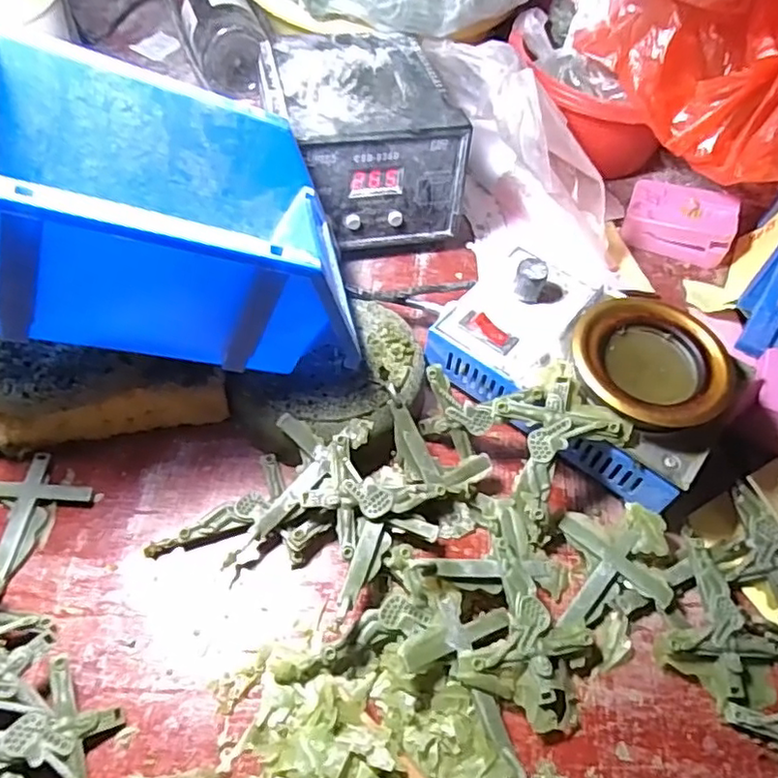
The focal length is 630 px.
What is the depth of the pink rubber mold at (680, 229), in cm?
44.4
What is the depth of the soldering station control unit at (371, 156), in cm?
41.9
